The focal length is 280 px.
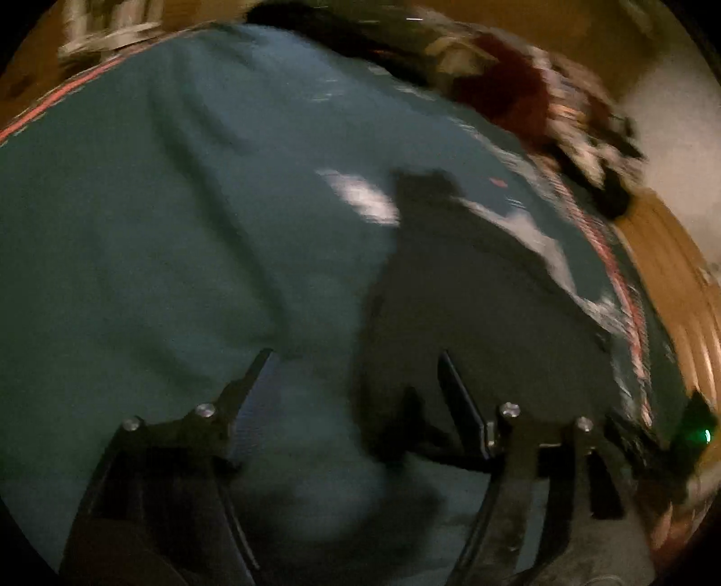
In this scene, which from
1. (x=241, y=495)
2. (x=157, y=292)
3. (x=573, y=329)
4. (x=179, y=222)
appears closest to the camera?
(x=241, y=495)

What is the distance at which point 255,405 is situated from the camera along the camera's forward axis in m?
0.089

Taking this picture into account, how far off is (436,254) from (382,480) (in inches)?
6.40

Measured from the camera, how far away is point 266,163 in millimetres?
180

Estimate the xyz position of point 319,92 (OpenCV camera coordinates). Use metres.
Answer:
(-0.048, -0.258, 0.300)

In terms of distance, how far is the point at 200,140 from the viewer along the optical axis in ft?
0.542

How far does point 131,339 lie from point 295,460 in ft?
0.291

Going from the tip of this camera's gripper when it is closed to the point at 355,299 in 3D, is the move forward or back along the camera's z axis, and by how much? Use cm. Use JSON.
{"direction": "forward", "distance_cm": 2.5}

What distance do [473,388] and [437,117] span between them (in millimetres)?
628

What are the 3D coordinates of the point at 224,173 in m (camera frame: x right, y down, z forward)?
(-0.087, -0.076, 0.159)

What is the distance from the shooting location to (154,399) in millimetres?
84

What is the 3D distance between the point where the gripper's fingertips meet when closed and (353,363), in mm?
6

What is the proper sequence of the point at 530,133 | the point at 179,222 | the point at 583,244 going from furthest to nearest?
the point at 530,133 → the point at 583,244 → the point at 179,222

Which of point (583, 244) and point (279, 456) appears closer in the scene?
point (279, 456)

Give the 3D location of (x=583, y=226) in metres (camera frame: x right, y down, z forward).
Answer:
(0.814, -0.219, 0.728)

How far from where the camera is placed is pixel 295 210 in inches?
6.66

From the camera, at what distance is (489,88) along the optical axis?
100.1cm

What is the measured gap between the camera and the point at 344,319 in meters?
0.146

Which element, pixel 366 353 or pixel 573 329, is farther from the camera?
pixel 573 329

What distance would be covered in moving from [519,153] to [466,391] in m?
1.139

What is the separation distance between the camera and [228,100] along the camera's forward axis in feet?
0.666

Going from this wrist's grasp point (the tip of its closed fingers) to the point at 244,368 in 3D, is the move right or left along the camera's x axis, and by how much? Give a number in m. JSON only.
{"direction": "left", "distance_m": 0.048}

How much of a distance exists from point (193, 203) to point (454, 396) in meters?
0.167

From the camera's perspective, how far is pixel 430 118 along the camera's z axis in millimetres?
492

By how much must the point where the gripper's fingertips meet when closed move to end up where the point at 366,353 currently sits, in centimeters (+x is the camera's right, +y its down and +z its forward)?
(0.6, -0.1, 1.1)

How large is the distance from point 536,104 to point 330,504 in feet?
5.473

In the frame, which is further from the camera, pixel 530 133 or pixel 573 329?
pixel 530 133
